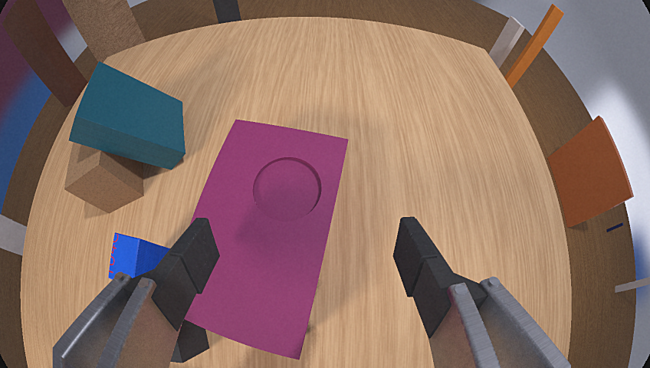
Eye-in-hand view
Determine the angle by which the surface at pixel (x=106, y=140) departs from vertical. 0°
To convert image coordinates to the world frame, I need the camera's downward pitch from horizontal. 66°
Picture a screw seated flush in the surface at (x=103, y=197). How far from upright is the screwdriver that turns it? 90°
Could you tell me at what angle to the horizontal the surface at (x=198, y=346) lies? 90°
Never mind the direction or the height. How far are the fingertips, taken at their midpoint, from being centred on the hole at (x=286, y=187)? 0.04m
